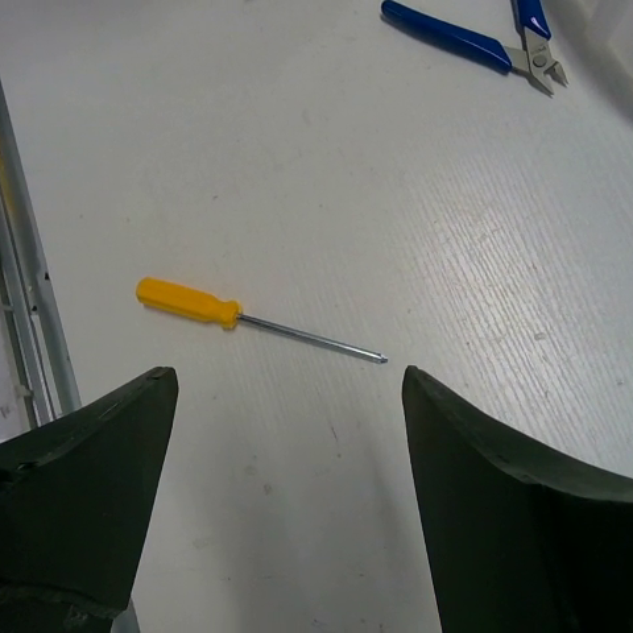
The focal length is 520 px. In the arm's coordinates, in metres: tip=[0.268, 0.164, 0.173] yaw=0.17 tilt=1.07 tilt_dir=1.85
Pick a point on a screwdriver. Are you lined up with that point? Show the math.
Screwdriver: pixel (161, 296)
Spot straight below the gripper: (354, 399)
Error right in the image ≈ -0.120 m
Error up in the image ≈ 0.064 m
Image right, in the arm's axes = (cos(yaw), sin(yaw)) = (cos(0.17), sin(0.17)) = (0.986, 0.169)
Image up, in the arm's axes = (-sin(yaw), cos(yaw)) = (-0.169, 0.986)
Move = error right × image right + error up × image up = -0.120 × (0.986, 0.169) + 0.064 × (-0.169, 0.986) = (-0.129, 0.043) m
Goal = tip + move = (0.268, 0.164) + (-0.129, 0.043) = (0.139, 0.207) m
Distance to move = √((-0.129)² + 0.043²) = 0.136 m
Lined up (within 0.02 m)? 0.136 ≥ 0.02, so no
